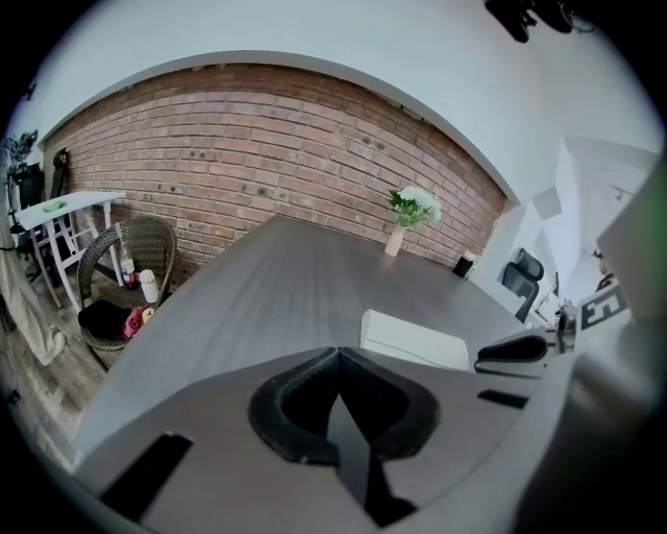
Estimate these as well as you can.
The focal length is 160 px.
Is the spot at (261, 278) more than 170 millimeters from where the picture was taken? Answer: yes
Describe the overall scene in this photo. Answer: A wide fisheye view looks past a dark gripper across a grey table in a bright room. A brick wall runs along the back, with a vase of pale flowers in front of it. To the left there is a woven chair with several items on it and a white table beyond.
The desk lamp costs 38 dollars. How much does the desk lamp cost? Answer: The desk lamp costs 38 dollars.
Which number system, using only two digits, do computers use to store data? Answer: Binary
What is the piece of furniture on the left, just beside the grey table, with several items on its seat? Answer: It is a dark woven wicker-style chair.
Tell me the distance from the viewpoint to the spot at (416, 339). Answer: 172 millimeters, roughly.
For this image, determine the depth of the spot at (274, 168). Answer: That's 587 millimeters.
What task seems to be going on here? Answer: Unclear; gripper over a table
